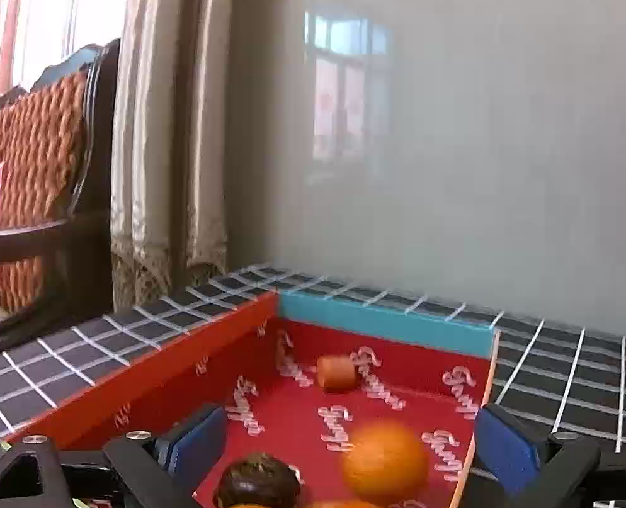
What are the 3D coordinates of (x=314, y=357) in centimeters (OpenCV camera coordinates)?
(0.1, 7.6, 34.3)

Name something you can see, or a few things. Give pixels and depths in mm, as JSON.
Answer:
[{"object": "dark brown fruit", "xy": [259, 483], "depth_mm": 188}, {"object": "red cardboard box", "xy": [152, 372], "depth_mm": 237}]

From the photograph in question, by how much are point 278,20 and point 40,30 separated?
1.204 metres

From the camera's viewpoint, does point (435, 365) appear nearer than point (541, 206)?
Yes

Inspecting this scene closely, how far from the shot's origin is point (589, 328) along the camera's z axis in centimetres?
44.8

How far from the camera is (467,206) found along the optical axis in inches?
20.62

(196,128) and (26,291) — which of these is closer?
(196,128)

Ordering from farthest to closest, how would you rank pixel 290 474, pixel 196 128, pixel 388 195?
pixel 196 128 → pixel 388 195 → pixel 290 474

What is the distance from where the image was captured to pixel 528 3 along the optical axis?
0.445 meters

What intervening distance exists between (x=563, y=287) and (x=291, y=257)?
373 millimetres

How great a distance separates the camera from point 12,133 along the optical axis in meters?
0.967

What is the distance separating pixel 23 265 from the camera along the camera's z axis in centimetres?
76.0

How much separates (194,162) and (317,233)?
0.663ft

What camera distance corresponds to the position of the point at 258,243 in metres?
0.712

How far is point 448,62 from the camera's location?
512mm

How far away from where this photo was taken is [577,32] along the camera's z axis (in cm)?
41.9

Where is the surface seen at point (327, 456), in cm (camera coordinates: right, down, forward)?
(0.7, 11.0, 24.1)

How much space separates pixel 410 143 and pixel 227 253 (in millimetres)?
345
